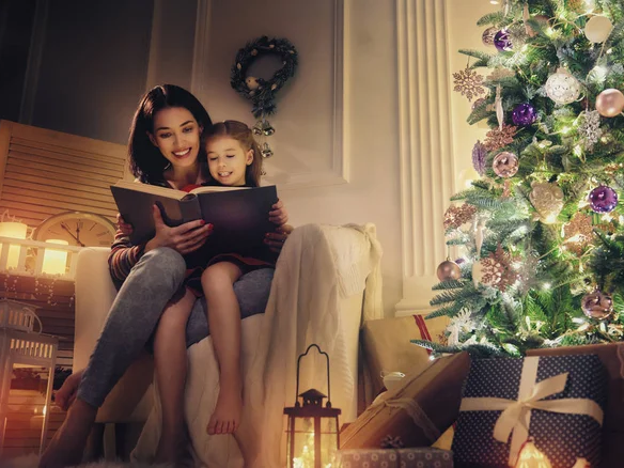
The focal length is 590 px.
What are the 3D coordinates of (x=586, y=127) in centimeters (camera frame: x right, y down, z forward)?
(58, -22, 123)

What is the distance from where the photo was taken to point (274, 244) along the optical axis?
1.57 metres

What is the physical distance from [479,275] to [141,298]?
751 mm

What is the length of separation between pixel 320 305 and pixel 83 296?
657 mm

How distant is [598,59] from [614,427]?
76 cm

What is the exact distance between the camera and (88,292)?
1569 millimetres

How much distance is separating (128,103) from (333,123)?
147 cm

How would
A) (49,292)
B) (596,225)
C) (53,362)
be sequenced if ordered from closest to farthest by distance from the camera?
(596,225) < (53,362) < (49,292)

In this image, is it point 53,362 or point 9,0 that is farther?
point 9,0

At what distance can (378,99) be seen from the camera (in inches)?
102

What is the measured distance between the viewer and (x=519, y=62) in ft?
4.58

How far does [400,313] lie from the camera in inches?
87.7

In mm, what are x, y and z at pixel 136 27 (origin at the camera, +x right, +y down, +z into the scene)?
(-1068, -1256, 3568)

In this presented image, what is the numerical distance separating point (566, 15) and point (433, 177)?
1022 mm

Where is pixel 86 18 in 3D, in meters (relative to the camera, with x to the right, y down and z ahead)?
(-1.40, -1.33, 3.63)

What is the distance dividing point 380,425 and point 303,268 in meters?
0.44

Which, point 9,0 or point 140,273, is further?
point 9,0

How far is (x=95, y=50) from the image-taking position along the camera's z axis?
3.57 meters

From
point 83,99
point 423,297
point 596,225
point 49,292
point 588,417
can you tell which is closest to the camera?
point 588,417

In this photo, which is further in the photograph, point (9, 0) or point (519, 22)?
point (9, 0)

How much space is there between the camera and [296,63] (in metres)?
2.77

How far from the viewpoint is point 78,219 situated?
2.91 m

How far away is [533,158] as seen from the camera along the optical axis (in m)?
1.32
